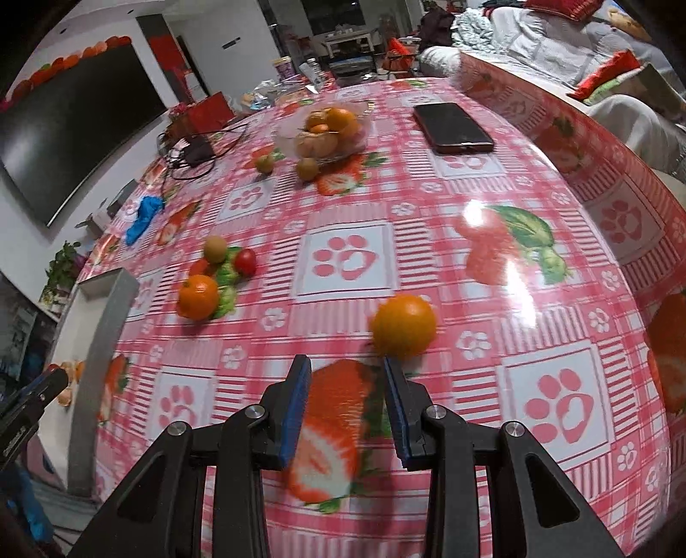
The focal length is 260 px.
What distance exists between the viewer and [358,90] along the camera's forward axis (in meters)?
0.466

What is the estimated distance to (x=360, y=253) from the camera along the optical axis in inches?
7.60

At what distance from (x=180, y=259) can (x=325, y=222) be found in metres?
0.178

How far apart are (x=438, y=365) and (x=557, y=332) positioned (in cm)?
8.1

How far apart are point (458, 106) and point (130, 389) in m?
0.543

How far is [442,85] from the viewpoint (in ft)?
1.323

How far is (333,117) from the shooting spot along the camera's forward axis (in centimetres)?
23.9

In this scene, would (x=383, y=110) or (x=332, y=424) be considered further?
(x=383, y=110)

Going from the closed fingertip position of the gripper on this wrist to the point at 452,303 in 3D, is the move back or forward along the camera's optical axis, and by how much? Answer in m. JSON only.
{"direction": "forward", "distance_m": 0.024}

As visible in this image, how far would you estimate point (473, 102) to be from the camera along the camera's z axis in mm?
322

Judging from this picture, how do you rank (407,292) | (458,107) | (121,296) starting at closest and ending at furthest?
(407,292)
(121,296)
(458,107)

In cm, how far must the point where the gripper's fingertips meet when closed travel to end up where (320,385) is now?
2.7

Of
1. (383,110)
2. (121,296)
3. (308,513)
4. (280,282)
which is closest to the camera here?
(308,513)

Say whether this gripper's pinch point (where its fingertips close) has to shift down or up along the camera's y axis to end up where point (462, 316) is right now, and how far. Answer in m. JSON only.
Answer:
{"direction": "up", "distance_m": 0.023}

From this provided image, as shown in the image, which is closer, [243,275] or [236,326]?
[236,326]

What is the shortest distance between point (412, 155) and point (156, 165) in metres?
0.627

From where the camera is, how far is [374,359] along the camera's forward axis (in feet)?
0.480

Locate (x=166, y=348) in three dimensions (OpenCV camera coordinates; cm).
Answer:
(-16.0, 4.9, 19.3)

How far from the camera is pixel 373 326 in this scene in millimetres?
133

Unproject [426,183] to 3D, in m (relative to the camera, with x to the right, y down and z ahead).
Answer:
(0.075, -0.102, 0.223)

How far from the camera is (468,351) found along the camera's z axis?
0.135 metres

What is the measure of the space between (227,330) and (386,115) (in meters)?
0.377

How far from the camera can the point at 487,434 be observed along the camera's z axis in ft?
0.210

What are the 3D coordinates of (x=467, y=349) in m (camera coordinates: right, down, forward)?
(0.068, 0.031, 0.136)

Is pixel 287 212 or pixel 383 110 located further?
pixel 383 110

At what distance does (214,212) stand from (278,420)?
0.302 m

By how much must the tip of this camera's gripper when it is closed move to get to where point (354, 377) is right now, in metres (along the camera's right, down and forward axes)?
(0.004, 0.010, 0.014)
